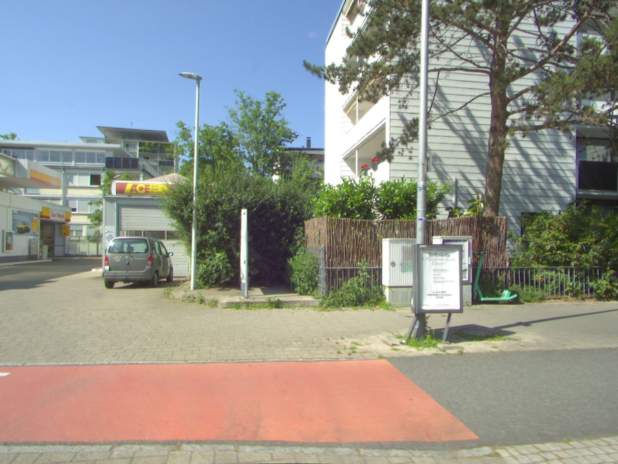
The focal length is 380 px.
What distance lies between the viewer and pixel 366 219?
938 centimetres

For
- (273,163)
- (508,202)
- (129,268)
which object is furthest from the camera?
(273,163)

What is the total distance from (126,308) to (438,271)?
19.8ft

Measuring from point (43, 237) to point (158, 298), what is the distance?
29553 millimetres

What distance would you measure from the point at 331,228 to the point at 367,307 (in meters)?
1.76

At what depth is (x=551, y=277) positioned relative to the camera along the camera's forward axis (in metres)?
9.61

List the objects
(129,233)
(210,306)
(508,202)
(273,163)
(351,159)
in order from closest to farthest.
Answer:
(210,306), (508,202), (129,233), (351,159), (273,163)

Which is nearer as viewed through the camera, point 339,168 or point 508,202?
point 508,202

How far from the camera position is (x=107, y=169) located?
132 ft

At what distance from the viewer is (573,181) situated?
1606cm

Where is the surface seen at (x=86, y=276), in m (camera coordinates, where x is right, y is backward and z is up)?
(-9.28, -15.28, -1.79)

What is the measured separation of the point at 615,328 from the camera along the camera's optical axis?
6.61 metres

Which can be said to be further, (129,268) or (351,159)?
(351,159)

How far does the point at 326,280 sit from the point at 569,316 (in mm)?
4687

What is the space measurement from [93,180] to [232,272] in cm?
4305

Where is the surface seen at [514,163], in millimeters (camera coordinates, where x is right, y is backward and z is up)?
(8170, -15622, 2599)

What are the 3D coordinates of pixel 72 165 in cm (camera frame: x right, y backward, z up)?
(-2692, -4189, 729)

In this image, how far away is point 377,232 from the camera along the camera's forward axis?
847cm

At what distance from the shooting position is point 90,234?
123ft

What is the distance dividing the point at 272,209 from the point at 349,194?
2.36 m

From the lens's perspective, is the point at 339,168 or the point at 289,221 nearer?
the point at 289,221

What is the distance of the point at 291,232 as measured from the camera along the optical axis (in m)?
10.5

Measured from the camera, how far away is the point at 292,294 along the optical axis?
893 centimetres
